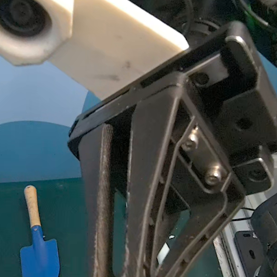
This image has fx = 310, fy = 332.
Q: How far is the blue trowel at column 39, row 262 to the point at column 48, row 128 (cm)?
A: 25.4
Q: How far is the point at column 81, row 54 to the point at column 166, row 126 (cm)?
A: 4.7
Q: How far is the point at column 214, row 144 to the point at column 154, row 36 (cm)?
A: 5.0
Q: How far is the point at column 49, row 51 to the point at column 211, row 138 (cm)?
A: 7.5
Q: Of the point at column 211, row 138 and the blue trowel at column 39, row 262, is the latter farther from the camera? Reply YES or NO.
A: YES
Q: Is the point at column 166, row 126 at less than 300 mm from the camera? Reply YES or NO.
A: YES
